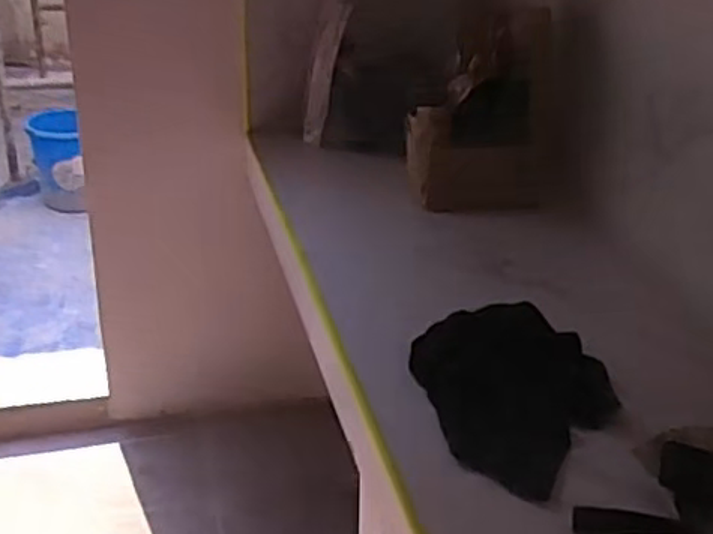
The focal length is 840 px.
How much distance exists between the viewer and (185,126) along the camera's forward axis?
248.8cm

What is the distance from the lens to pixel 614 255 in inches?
63.32

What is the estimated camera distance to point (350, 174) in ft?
6.64

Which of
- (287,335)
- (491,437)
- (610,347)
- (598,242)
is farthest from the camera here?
(287,335)

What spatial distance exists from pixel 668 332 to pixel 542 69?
68.0cm

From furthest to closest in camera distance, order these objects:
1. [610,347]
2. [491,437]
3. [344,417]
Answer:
[610,347] → [344,417] → [491,437]

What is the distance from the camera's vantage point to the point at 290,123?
2.30 m

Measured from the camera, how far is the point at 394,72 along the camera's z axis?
216.9cm

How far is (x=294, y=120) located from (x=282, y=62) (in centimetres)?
15.6

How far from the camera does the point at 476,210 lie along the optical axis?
178.7 cm

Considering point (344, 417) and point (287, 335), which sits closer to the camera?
point (344, 417)

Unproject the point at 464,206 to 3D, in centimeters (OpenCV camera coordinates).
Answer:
(22.8, -12.8, 177.8)

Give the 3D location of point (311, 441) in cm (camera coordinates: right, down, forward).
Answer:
(-12.5, 48.7, 234.1)

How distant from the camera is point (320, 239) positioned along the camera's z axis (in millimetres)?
1684

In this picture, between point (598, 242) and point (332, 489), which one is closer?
point (598, 242)

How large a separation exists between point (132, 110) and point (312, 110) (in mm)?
554

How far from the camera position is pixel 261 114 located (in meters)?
2.31

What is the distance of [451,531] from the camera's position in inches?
37.65

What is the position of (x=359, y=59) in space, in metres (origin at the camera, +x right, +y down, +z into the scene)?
(0.008, -0.536, 2.185)

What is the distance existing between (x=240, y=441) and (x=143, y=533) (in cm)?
37.3

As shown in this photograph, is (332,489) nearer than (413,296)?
No

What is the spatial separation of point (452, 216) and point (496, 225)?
0.310 ft

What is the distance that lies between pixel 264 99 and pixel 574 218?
3.117 feet
